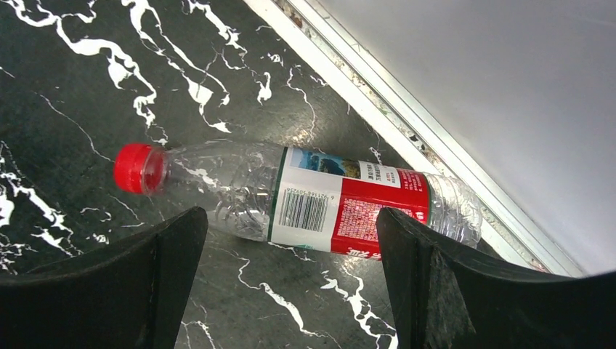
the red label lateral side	right
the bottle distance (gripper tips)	1.2 inches
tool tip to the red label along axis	0.9 inches
